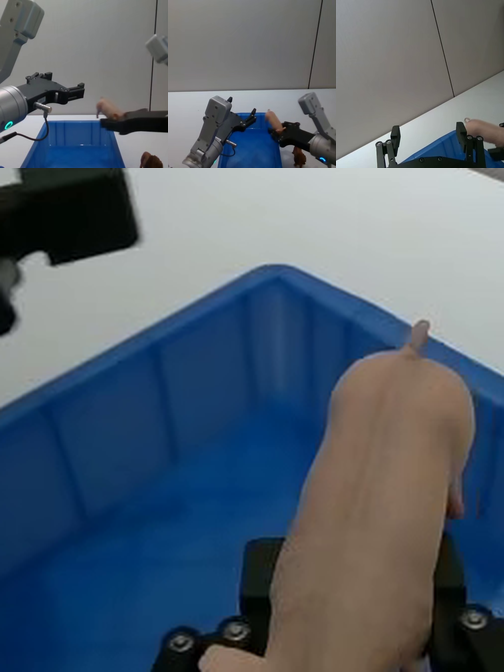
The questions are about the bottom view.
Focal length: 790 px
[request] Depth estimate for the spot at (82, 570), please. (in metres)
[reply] Approx. 0.318m
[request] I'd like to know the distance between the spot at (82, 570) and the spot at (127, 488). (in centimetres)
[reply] Approx. 3.8cm
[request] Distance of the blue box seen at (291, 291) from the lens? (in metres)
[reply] Approx. 0.331m
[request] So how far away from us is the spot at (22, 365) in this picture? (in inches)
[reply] Approx. 16.3in
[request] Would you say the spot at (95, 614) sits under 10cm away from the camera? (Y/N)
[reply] N
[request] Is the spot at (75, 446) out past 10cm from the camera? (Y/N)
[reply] Y
